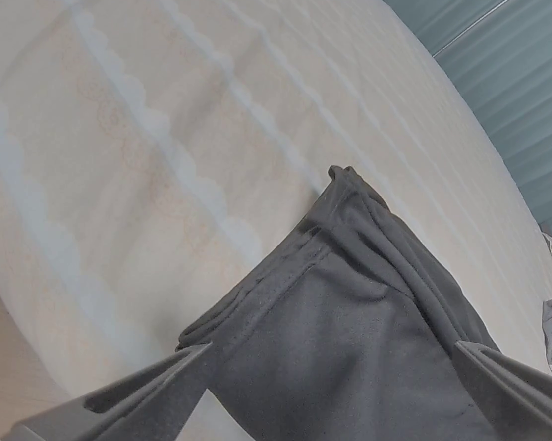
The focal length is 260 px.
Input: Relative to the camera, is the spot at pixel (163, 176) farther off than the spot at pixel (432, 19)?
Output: no
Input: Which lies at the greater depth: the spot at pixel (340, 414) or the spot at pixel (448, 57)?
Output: the spot at pixel (448, 57)
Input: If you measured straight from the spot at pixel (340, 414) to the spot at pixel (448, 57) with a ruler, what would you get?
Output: 172.5 cm
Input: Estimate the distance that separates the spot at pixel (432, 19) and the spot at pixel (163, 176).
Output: 172.1 cm
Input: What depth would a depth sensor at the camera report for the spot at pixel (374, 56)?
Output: 40.6 cm
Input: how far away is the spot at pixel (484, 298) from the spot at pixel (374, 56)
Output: 45.5 cm
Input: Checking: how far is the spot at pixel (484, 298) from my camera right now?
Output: 26.9 cm
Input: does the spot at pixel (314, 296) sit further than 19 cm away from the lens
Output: no
